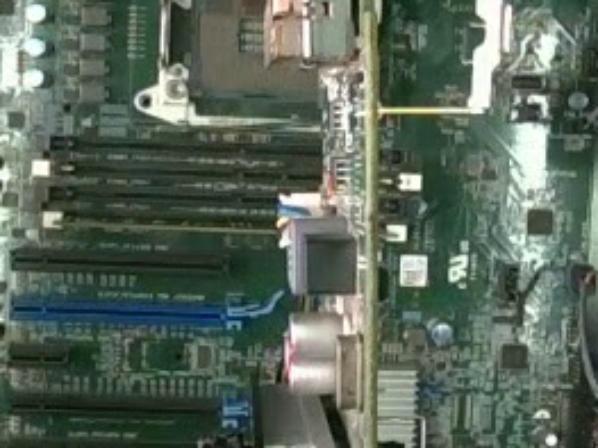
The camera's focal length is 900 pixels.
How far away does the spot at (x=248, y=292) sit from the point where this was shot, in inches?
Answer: 14.8 inches
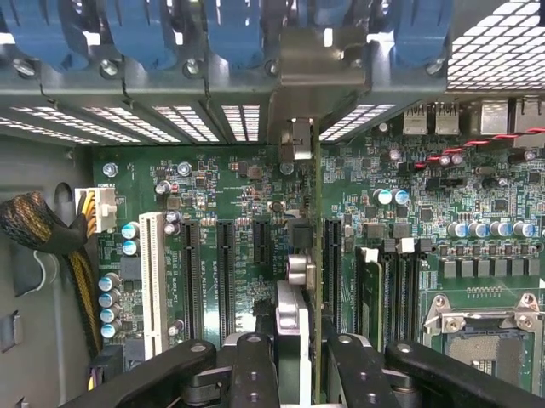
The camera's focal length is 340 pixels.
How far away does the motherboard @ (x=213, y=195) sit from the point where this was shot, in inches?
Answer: 7.6 inches
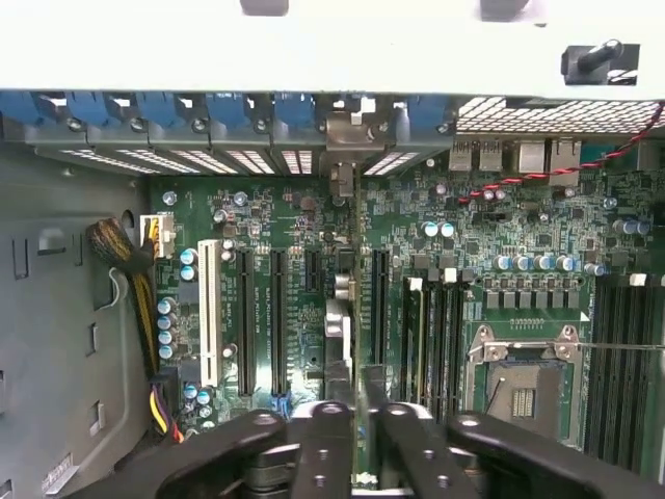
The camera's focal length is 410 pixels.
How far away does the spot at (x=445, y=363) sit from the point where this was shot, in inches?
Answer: 10.1 inches
